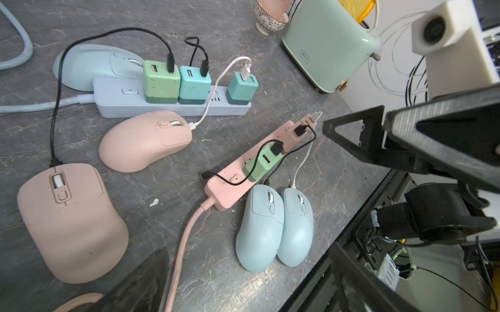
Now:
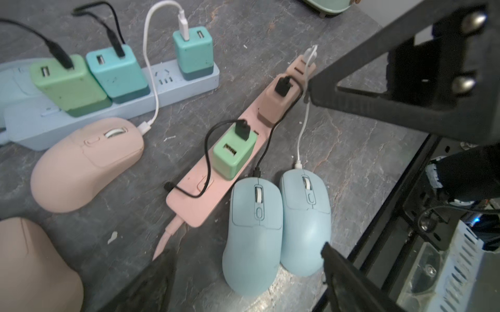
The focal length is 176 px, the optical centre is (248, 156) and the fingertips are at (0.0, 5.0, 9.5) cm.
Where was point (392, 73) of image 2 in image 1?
[368, 138]
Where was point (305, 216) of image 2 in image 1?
[299, 220]
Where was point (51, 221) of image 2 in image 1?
[106, 176]
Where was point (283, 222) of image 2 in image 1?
[284, 221]
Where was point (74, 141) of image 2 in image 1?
[150, 120]
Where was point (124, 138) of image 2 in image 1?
[181, 129]
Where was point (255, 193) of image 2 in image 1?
[268, 195]
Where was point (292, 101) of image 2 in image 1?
[306, 141]
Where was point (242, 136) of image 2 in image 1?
[274, 152]
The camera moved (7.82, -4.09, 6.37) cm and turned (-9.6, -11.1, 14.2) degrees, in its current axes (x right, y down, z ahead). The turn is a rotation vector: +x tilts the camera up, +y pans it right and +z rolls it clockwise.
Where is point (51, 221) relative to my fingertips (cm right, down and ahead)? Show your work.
Same point in image 1: (106, 176)
Lens distortion: small
With the camera's turn undone = (106, 176) rotated by (9.6, 11.1, -14.2) degrees = (161, 172)
Shift in x = 161 − 51 = 110 px
Pixels from centre = 161 − 248 = -87 px
Depth = (focal length × move right − pixels from centre × move ahead) / shift = (176 × 7.82 − (-87) × 6.37) / 110 = (1376.32 − (-554.19)) / 110 = 1930.51 / 110 = 17.6 cm
Right of the camera ≈ -19.7 cm
Down from the camera ≈ 6.0 cm
From the fingertips = (right, down, depth) − fingertips = (-19.7, 6.0, 17.6) − (0.0, 5.0, 9.5) = (-19.7, 1.0, 8.1) cm
Between the fingers? no
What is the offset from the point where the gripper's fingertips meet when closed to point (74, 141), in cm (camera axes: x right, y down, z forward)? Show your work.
Same point in image 1: (150, 120)
Lens distortion: small
With the camera's turn undone = (150, 120) rotated by (9.6, 11.1, -14.2) degrees = (179, 113)
Shift in x = 179 − 74 = 105 px
Pixels from centre = 179 − 248 = -69 px
Depth = (focal length × move right − pixels from centre × move ahead) / shift = (176 × 7.82 − (-69) × 6.37) / 105 = (1376.32 − (-439.53)) / 105 = 1815.85 / 105 = 17.3 cm
Right of the camera = (x − centre x) × depth / focal length = (74 − 248) × 17.3 / 176 = -17.1 cm
Down from the camera = (y − centre y) × depth / focal length = (141 − 156) × 17.3 / 176 = -1.5 cm
From the fingertips = (right, down, depth) − fingertips = (-17.1, -1.5, 17.3) − (0.0, 5.0, 9.5) = (-17.1, -6.5, 7.8) cm
Between the fingers? no
